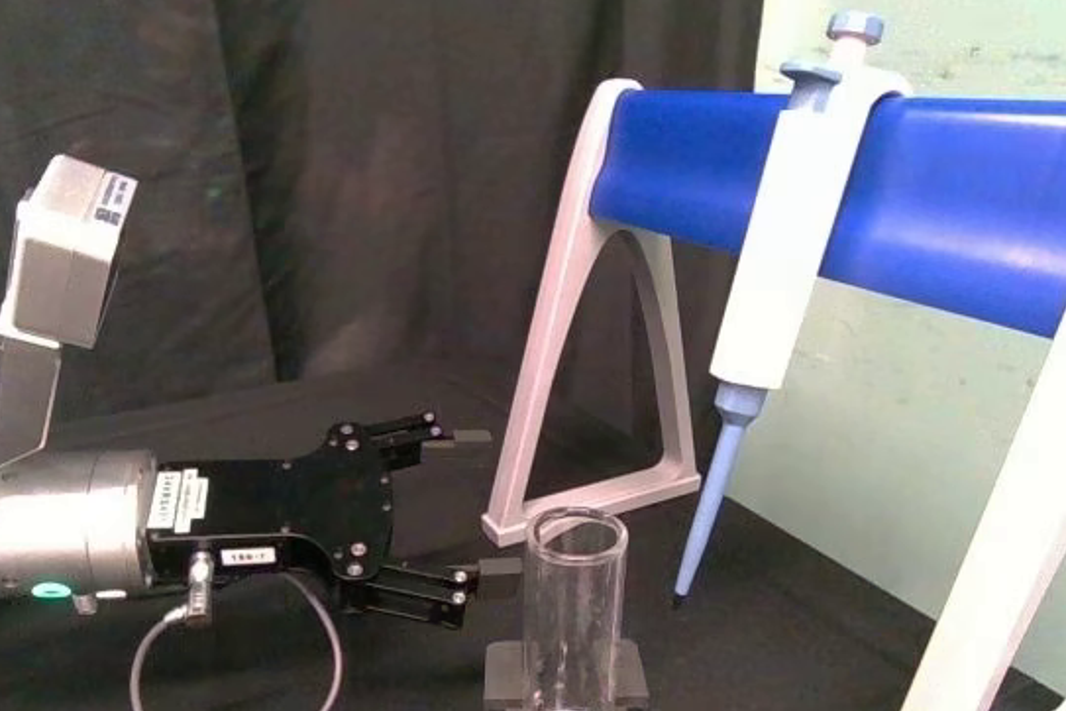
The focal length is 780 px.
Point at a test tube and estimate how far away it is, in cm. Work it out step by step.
Pixel: (576, 545)
Edges: (525, 663), (613, 667)
Span in the image = √((613 − 525)² + (667 − 663)²) = 88 px
Actual span ≈ 1.6 cm
Distance = focal length × actual span ÷ span in the image = 780 × 1.6 ÷ 88 = 14.2 cm
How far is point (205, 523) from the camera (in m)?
0.310
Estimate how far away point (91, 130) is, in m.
0.611
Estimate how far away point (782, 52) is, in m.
0.770
